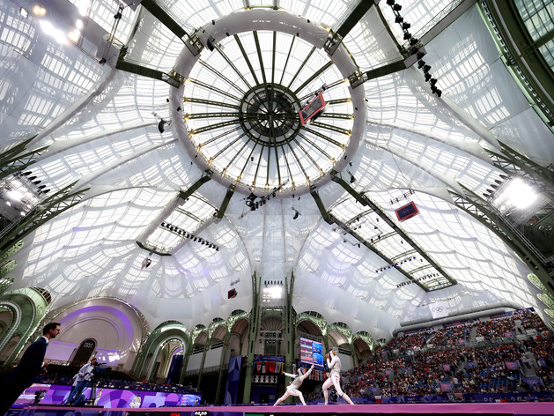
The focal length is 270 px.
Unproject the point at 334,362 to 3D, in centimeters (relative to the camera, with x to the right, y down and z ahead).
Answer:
(212, 574, 1007)

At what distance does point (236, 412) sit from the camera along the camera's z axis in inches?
224

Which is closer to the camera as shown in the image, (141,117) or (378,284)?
(141,117)

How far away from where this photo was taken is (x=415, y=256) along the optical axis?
36.5m

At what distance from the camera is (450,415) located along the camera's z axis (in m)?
3.41

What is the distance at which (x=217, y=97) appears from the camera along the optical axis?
24805mm

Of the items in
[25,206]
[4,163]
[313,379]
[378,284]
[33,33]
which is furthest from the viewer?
[378,284]

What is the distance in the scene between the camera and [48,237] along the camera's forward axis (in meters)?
27.6

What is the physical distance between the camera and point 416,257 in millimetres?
40074

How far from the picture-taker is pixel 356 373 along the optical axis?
38.3 meters

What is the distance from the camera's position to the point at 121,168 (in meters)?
25.2

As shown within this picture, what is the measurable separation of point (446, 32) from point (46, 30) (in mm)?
23208

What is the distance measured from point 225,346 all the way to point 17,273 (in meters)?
25.8

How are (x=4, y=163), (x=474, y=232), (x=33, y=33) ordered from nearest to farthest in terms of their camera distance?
(x=33, y=33) → (x=4, y=163) → (x=474, y=232)

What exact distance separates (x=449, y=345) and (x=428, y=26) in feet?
126

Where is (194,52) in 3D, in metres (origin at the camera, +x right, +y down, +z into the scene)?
(-5.86, -10.99, 18.95)

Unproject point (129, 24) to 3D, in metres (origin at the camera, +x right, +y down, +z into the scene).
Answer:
(-9.32, -11.56, 16.81)

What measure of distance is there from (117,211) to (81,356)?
23.9 m

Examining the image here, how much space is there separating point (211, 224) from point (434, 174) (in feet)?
82.5

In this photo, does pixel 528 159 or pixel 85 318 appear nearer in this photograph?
pixel 528 159

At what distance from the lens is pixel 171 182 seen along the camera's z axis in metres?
28.3

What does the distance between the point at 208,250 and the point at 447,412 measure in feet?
120

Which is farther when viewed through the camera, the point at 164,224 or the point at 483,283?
the point at 483,283
